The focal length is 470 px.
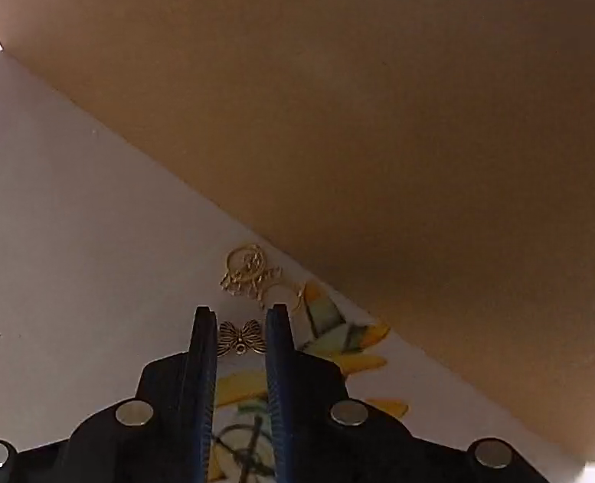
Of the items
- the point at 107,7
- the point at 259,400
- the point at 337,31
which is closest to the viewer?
the point at 337,31

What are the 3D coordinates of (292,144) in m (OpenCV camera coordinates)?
(-0.001, -0.020, 0.098)

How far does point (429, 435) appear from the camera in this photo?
0.394 ft

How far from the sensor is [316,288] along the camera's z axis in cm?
13.8

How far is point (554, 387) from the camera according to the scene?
9.9 centimetres

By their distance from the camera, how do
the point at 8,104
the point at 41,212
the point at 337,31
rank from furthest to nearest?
the point at 8,104, the point at 41,212, the point at 337,31

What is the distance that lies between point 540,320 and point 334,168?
5.3 cm

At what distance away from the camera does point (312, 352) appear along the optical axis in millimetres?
128

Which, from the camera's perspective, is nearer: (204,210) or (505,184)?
(505,184)

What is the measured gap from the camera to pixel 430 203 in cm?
8.4

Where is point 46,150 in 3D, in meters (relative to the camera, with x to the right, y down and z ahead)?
(-0.093, -0.033, 0.154)

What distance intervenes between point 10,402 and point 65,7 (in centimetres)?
11.8

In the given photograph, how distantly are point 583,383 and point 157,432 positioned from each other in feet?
0.305

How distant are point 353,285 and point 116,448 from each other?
76mm

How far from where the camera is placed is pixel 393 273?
0.110 meters

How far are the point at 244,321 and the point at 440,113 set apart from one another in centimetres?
8.5

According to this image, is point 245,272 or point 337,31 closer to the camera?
point 337,31

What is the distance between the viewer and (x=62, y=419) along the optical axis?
11.1 cm

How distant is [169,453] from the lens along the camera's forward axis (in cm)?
8.0

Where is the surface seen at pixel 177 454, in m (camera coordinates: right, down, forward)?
(-0.022, 0.041, 0.081)

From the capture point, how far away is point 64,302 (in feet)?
0.419

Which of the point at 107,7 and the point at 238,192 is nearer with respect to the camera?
the point at 107,7
